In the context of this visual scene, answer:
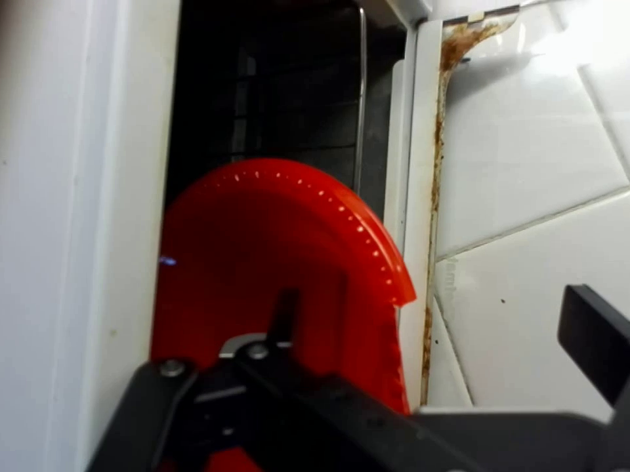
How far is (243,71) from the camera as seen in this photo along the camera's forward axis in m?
0.30

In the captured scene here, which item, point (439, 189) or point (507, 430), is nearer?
point (507, 430)

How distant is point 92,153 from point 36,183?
20 millimetres

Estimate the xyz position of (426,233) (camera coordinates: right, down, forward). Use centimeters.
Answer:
(5.8, -0.1, 24.8)

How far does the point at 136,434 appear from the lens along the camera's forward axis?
0.294 feet

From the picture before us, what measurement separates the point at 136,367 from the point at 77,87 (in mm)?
66

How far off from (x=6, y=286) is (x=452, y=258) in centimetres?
21.1

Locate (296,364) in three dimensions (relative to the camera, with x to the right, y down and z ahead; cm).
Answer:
(-0.4, 2.9, 10.9)

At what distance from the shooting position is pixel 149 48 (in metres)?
0.12

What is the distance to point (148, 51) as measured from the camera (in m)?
0.12

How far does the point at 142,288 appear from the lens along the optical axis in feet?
0.37

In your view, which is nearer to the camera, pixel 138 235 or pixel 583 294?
pixel 138 235

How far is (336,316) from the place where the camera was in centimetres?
19.9

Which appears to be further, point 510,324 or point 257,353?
point 510,324

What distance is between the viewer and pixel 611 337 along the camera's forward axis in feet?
0.41

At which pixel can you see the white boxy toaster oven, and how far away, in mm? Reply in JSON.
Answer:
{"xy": [64, 229], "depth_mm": 113}

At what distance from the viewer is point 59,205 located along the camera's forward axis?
0.11 metres

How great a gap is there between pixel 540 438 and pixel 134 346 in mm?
87
